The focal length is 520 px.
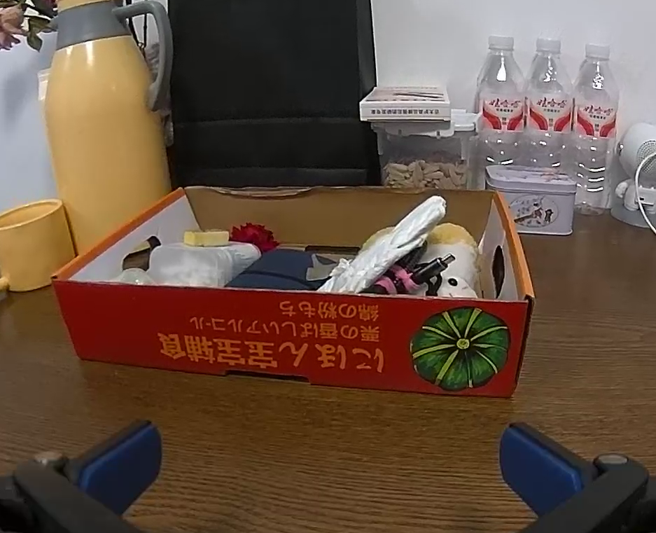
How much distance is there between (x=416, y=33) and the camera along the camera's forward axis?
636 millimetres

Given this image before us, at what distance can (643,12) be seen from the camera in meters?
0.540

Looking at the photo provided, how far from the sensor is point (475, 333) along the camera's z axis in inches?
11.40

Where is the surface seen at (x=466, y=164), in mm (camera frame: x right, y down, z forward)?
(156, -116, 568)

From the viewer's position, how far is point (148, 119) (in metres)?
0.543

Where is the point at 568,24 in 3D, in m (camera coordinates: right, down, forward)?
(0.311, -0.323, 0.578)

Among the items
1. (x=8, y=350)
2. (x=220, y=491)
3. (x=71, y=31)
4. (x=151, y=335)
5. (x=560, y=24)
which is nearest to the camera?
(x=220, y=491)

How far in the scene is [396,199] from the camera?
1.637ft

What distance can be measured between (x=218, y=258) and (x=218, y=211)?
0.163 meters

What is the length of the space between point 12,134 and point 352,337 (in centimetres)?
86.2

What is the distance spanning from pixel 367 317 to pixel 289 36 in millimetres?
410

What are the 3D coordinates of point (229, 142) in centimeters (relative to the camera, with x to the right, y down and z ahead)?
(-12.4, -15.8, 63.9)

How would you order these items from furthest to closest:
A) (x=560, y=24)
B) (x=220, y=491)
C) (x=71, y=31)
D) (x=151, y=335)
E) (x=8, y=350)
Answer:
(x=560, y=24) → (x=71, y=31) → (x=8, y=350) → (x=151, y=335) → (x=220, y=491)

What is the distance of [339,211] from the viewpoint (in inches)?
20.32

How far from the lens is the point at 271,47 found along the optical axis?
1.908 feet

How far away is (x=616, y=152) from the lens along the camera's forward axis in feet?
1.948

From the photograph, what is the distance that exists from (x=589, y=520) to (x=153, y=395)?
0.311m

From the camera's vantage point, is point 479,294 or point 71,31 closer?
point 479,294

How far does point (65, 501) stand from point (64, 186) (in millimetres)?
550

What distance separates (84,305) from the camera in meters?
0.344

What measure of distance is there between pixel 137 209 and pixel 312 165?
21.3 centimetres

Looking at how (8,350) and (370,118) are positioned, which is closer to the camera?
(8,350)

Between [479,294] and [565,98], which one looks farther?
[565,98]
